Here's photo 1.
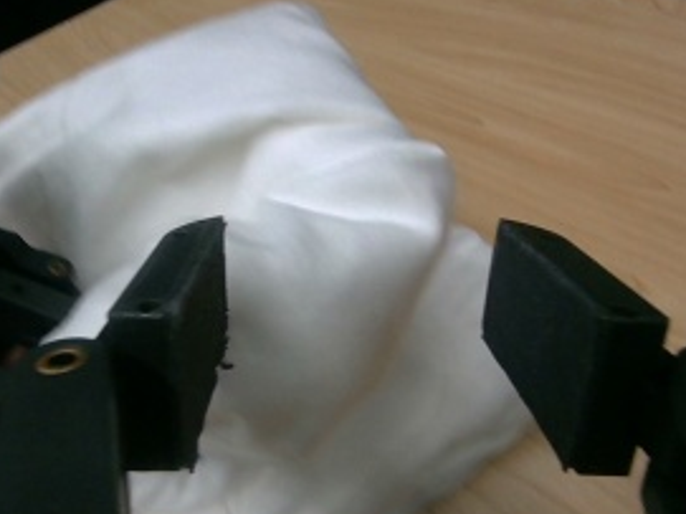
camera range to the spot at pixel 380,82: 14.1 inches
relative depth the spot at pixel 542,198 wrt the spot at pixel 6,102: -5.4 inches
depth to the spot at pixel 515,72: 13.6 inches
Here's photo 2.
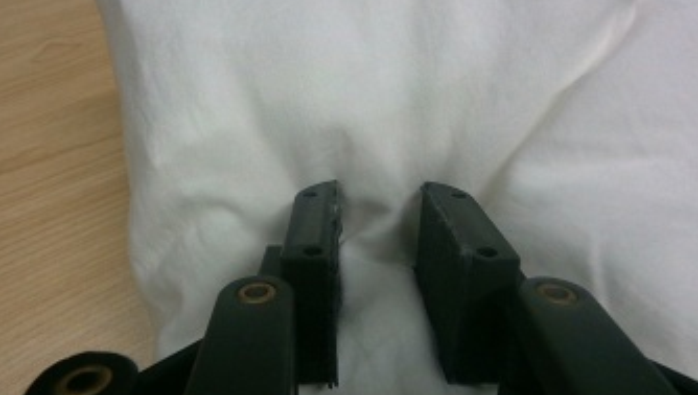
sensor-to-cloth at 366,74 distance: 4.7 inches
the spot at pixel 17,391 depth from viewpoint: 4.9 inches
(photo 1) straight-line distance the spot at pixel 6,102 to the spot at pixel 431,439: 16.3 inches
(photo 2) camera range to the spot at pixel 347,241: 4.8 inches
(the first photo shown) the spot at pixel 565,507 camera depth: 7.1 inches
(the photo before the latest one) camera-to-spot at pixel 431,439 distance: 7.1 inches
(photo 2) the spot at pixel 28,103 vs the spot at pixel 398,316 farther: the spot at pixel 28,103
